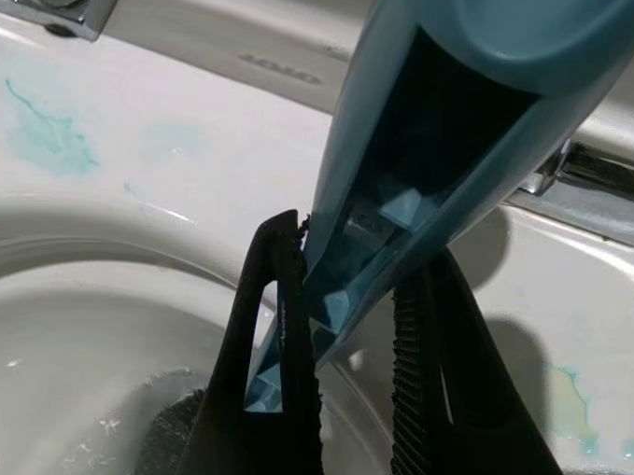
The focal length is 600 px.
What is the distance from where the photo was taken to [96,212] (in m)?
0.183

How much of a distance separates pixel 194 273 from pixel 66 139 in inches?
2.79

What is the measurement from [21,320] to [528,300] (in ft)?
0.695

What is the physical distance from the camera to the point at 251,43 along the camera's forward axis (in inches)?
6.42

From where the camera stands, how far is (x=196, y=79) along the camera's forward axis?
0.603 ft

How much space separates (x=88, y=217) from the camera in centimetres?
18.6

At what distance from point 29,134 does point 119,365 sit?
0.499 ft

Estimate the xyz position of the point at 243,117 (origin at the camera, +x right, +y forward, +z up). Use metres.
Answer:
(-0.022, 0.180, 0.036)

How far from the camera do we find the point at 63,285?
24.4cm

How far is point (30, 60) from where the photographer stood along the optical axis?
0.191m

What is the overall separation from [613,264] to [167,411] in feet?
0.819

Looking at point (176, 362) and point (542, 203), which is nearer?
point (542, 203)

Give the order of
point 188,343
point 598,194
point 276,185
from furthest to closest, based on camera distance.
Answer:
point 188,343 > point 276,185 > point 598,194

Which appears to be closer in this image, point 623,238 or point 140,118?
point 623,238

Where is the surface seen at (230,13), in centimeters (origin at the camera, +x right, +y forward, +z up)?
(-2.1, 14.8, 5.4)

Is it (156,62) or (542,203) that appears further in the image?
(156,62)

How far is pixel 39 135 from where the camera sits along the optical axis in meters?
0.185

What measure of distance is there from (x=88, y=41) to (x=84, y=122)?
27 mm

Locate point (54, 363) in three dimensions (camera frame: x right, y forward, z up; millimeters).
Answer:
(-129, 285, -62)

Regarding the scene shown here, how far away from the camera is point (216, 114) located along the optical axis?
0.181 m

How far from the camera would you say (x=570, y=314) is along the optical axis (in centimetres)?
16.0

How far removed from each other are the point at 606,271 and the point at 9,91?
186 millimetres

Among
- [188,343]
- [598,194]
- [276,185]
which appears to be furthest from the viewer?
[188,343]
